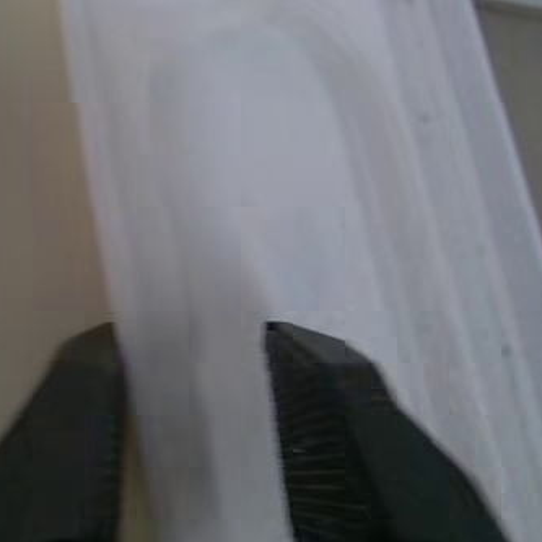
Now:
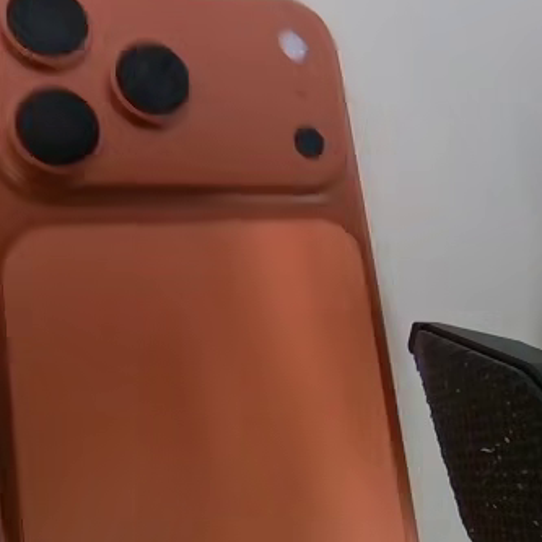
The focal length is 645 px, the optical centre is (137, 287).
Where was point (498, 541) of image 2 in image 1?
on the gripper
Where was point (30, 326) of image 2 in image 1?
out of view
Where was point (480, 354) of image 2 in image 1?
on the gripper
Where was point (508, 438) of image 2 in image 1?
on the gripper
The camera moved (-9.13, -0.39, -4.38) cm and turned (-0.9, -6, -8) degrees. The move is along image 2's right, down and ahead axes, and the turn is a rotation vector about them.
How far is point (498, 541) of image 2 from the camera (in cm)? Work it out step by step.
In image 1: it moves with the camera, so can't triangulate
Depth by eye ≈ 7.8 cm
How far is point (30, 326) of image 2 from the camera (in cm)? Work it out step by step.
In image 1: out of view, so can't triangulate
Depth by eye ≈ 9.1 cm
